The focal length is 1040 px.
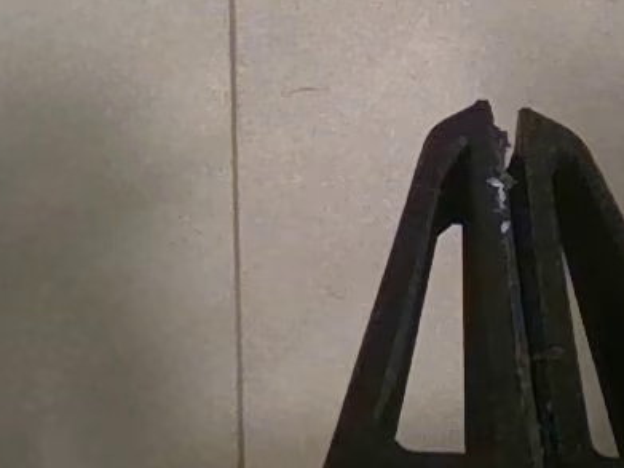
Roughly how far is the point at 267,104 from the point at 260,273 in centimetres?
11.8

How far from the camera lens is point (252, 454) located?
0.749 metres

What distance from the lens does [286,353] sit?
73.8 centimetres

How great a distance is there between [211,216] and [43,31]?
17.3cm

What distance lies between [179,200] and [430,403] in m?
0.224

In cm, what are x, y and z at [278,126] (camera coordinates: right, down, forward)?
(-2.1, -7.6, 72.3)

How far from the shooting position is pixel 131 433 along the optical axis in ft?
2.488

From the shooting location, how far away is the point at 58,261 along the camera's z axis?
75.2 centimetres

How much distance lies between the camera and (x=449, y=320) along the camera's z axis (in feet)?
2.362

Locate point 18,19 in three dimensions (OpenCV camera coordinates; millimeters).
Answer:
(-201, -150, 738)

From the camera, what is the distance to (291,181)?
72.6 cm

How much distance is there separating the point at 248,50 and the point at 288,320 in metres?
0.189

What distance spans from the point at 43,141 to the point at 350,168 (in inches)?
8.47

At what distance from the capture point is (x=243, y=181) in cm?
73.0

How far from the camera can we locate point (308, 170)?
0.724m

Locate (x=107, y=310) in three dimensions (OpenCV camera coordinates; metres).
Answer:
(-0.140, 0.052, 0.751)

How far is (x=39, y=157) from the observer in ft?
2.447
